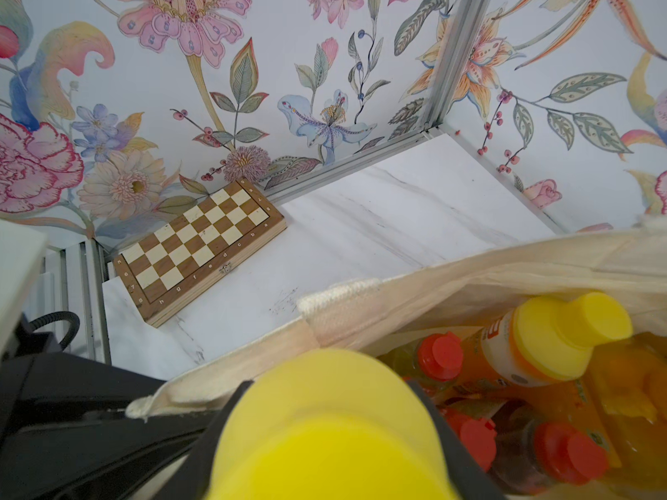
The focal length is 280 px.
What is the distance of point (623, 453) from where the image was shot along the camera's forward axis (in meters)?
0.200

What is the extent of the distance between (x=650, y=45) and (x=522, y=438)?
1.512 feet

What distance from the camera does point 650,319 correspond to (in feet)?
0.645

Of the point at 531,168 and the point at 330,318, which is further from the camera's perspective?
the point at 531,168

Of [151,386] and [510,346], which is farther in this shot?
[510,346]

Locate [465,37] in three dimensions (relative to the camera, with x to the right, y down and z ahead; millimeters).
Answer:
(242, -364, 505)

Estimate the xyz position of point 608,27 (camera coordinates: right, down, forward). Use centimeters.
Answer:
(36.1, -27.2, 36.5)

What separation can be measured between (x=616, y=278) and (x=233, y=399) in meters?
0.220

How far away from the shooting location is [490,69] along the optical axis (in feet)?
1.691

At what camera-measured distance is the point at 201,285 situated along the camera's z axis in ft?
1.328

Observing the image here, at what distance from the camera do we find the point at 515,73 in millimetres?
483

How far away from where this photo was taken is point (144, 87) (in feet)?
1.115

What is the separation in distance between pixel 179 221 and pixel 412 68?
0.498m

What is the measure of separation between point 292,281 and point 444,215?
11.52 inches

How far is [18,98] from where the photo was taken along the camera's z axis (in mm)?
291

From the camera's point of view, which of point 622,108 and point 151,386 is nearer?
point 151,386

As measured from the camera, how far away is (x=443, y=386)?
21.5 cm
